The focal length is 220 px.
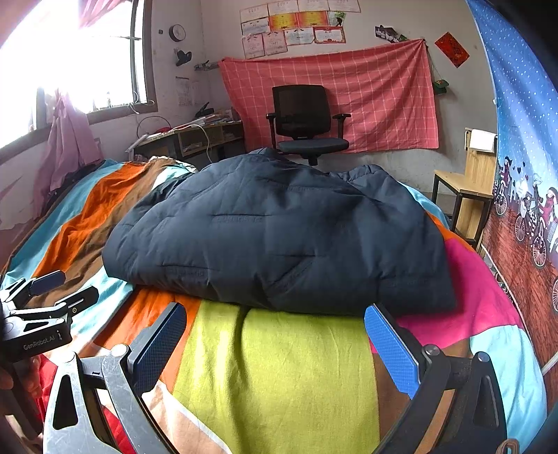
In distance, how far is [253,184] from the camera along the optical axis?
0.809 feet

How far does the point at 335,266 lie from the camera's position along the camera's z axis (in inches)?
7.33

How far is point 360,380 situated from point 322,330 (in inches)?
2.70

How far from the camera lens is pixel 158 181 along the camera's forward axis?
60.9 cm

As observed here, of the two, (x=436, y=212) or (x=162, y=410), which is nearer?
(x=162, y=410)

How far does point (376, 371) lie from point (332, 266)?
0.12 m

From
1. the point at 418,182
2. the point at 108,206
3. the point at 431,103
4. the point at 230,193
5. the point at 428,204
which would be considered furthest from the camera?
the point at 418,182

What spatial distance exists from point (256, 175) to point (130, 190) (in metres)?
0.67

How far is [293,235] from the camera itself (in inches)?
7.87

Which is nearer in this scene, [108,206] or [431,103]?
[108,206]

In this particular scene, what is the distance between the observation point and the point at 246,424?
5.44 inches

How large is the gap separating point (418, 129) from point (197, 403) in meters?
2.18

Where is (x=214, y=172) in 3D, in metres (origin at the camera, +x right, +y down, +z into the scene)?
(-0.094, -0.107, 0.296)

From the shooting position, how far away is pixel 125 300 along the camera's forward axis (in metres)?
0.29

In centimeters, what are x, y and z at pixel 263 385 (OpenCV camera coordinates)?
(-1.3, 13.3, 17.1)

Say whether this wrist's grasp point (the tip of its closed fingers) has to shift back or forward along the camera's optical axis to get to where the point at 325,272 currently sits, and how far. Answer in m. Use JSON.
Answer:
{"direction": "forward", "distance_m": 0.057}

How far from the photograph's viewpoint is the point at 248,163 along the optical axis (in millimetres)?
286

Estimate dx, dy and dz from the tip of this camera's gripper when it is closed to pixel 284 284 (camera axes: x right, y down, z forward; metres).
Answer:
(0.006, 0.000, 0.065)

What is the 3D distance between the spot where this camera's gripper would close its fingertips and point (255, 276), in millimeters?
73

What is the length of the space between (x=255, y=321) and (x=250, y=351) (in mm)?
36

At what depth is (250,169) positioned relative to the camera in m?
0.27

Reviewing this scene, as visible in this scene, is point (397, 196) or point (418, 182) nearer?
point (397, 196)

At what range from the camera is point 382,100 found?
135.2 cm

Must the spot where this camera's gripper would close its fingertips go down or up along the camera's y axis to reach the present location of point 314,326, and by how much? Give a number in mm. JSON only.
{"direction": "down", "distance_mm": 50}

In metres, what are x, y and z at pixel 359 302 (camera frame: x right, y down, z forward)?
(0.078, 0.055, 0.187)

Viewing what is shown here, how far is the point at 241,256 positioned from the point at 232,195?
0.08 m

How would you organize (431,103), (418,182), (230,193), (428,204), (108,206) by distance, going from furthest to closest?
(418,182) → (431,103) → (108,206) → (428,204) → (230,193)
